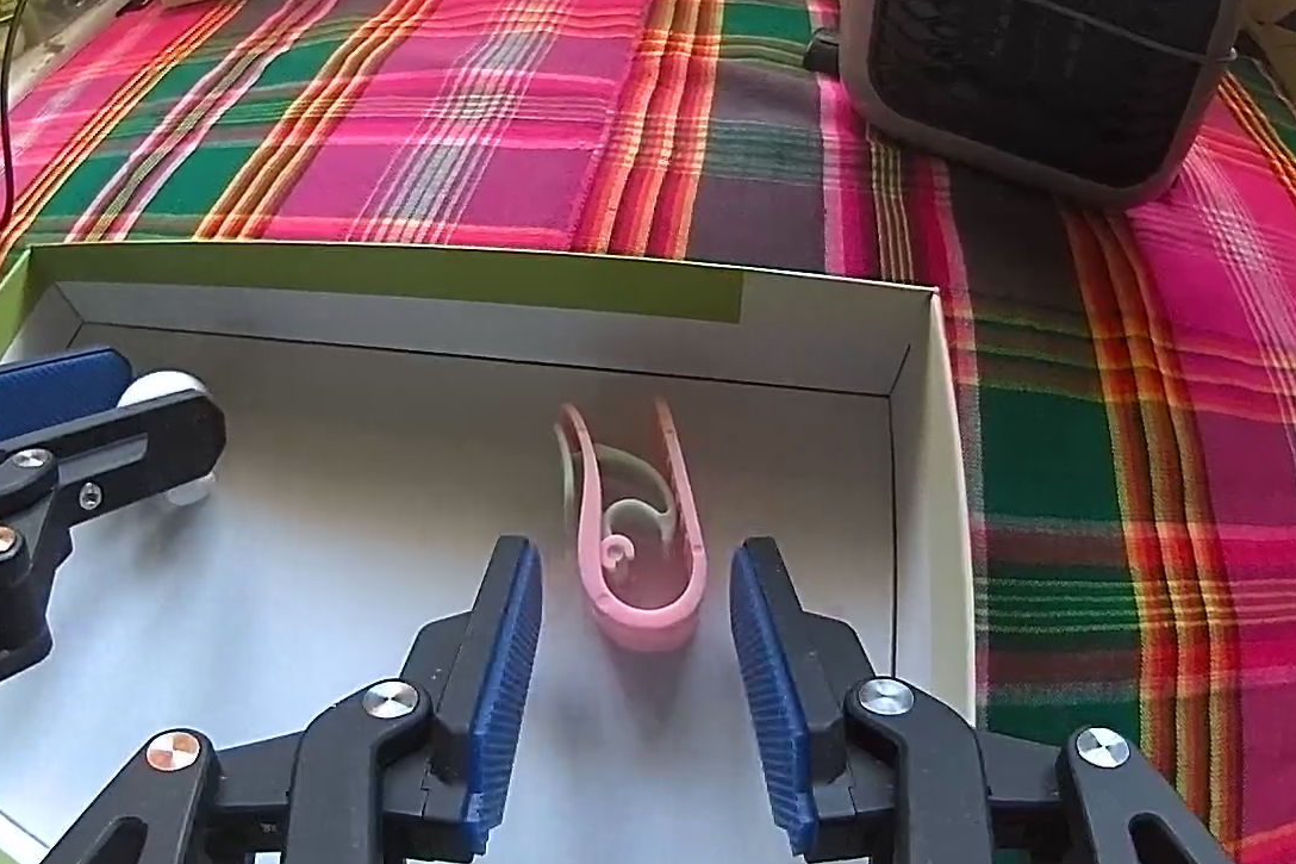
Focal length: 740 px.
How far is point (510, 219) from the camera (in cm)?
20.0
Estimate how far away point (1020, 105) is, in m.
0.175
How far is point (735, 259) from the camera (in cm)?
18.6
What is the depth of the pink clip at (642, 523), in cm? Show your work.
Physical span ≈ 2.1 cm
Edges: (577, 534), (696, 515)
Span in the image = √((696 − 577)² + (534 − 515)²) = 121 px
Distance = focal length × physical span ÷ span in the image = 740 × 2.1 ÷ 121 = 12.8 cm
